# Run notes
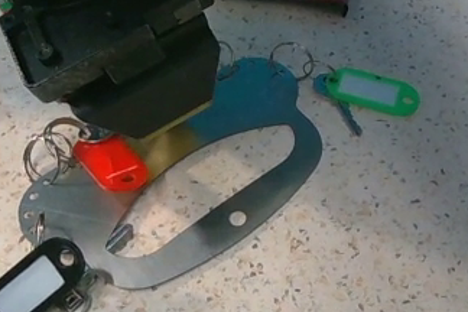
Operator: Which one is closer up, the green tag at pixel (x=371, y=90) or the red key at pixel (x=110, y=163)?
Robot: red key
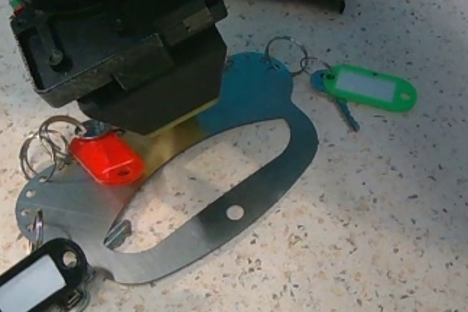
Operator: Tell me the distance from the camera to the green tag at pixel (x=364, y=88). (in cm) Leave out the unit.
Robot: 28.5
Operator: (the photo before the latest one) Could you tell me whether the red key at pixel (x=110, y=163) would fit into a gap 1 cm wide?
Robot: no
